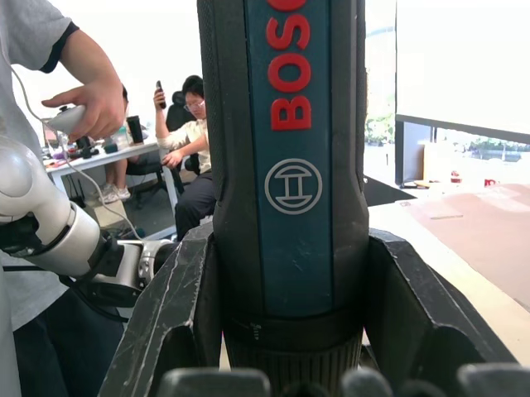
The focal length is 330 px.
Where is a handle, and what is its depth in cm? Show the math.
Pixel: (290, 165)
Edges: (217, 198), (361, 194)
Apparent size = sqrt((361 - 217)**2 + (198 - 194)**2) = 144 px
Actual size ~ 3.1 cm
Distance from the camera = focal length * actual size / apparent size = 330 * 3.1 / 144 = 7.1 cm
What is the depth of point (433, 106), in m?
1.205
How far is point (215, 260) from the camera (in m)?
0.077
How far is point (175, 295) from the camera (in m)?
0.061
